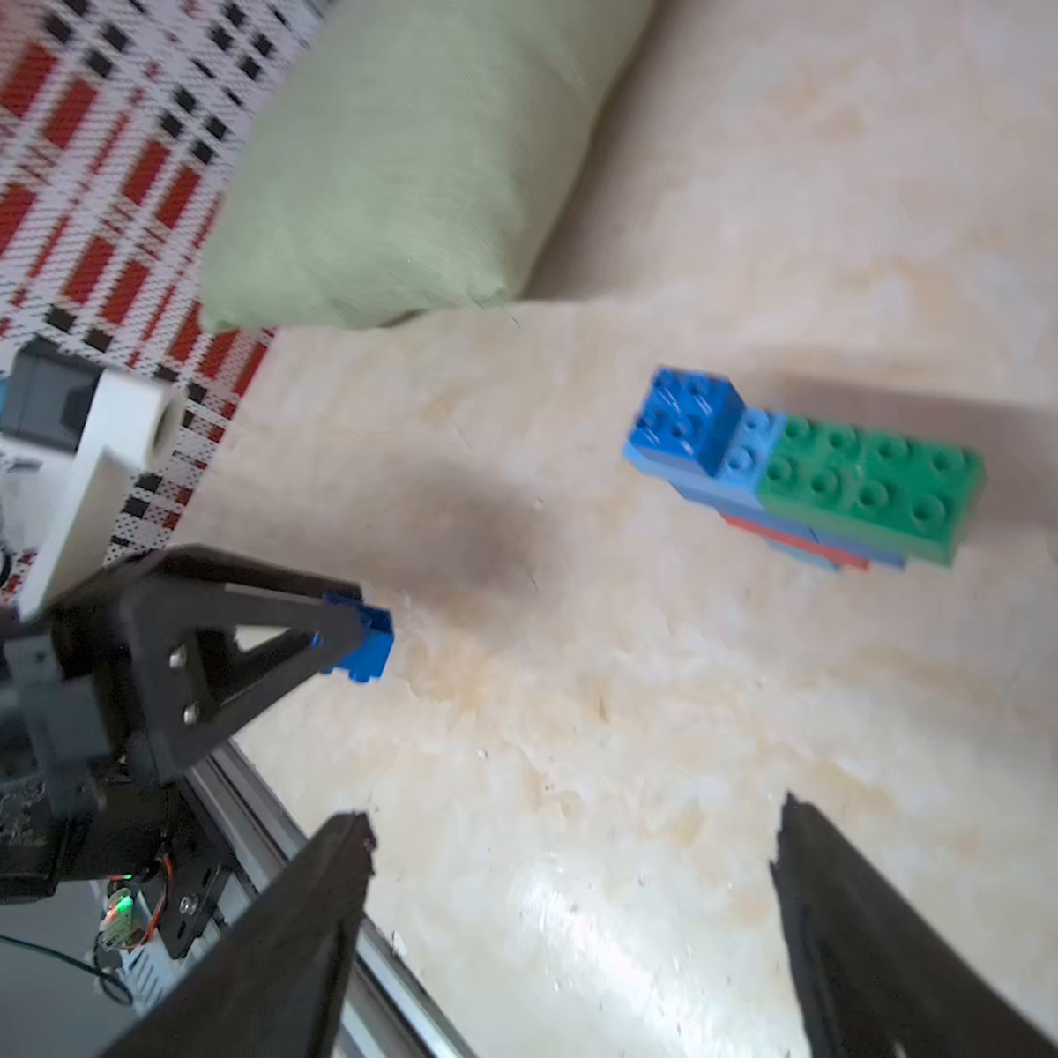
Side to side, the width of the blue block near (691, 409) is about 3.6 cm.
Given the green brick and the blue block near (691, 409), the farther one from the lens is the blue block.
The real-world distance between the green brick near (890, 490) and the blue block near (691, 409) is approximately 7.2 cm.
